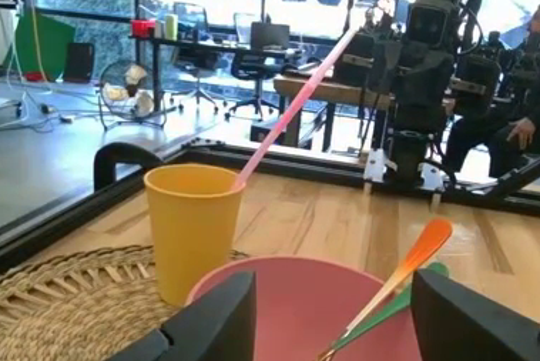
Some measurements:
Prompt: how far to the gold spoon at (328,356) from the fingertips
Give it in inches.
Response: About 7.3 in.

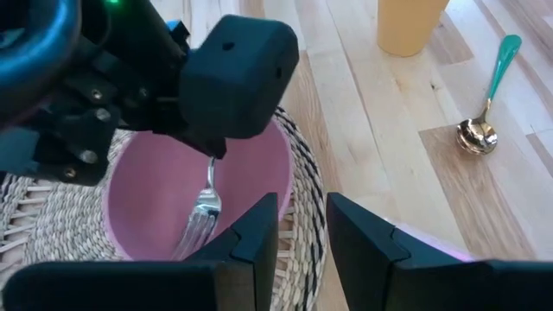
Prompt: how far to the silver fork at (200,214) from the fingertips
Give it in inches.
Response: About 6.9 in.

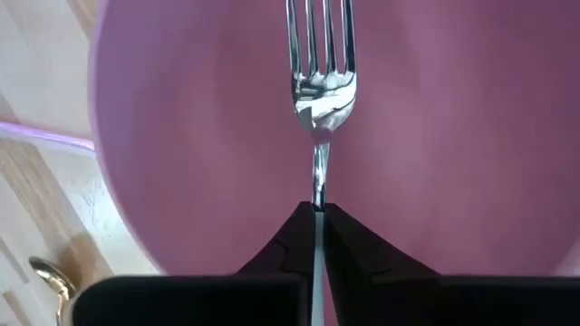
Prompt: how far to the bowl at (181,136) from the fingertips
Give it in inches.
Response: About 2.8 in.

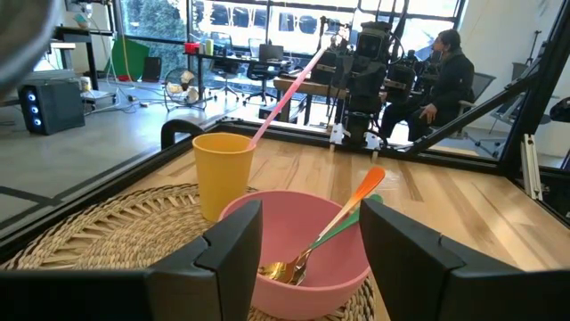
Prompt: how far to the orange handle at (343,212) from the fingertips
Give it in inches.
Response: About 8.3 in.

